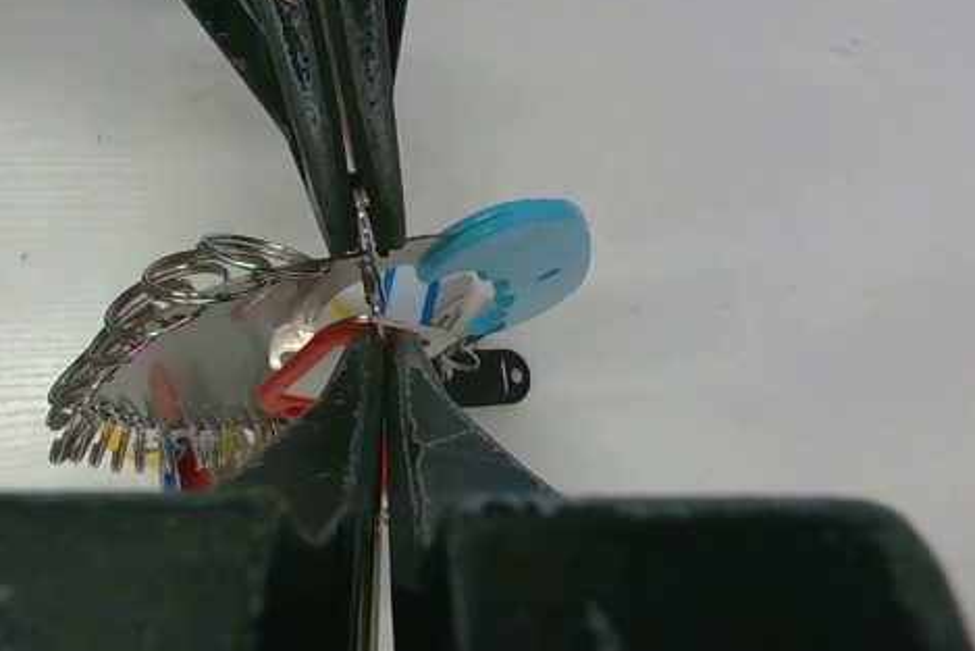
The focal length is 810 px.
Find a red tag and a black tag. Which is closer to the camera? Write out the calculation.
Red tag: pixel (298, 369), depth ~ 15.9 cm
Black tag: pixel (495, 379), depth ~ 31.8 cm
Comparison: 15.9 < 31.8
Closer: red tag
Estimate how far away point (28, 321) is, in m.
0.295
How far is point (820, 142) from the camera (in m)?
0.411
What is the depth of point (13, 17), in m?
0.344
